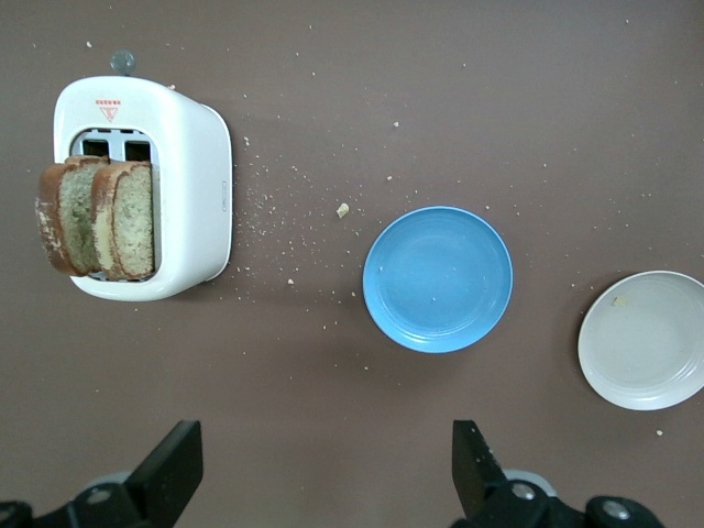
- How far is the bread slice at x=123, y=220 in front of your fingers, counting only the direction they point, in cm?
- 21.7 cm
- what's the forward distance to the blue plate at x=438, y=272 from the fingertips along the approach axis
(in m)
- 0.420 m
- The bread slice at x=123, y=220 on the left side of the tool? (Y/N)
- Y
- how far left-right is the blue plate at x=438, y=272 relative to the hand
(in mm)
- 122 mm to the right
